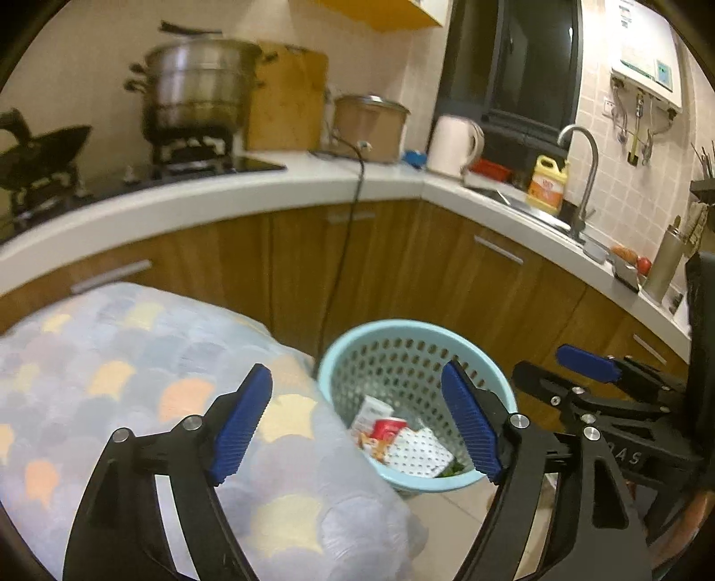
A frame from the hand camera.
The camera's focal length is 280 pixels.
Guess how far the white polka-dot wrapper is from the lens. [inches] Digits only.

12.6

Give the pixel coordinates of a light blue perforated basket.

<402, 327>

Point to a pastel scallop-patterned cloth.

<133, 380>

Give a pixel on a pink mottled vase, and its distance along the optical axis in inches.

not in this picture

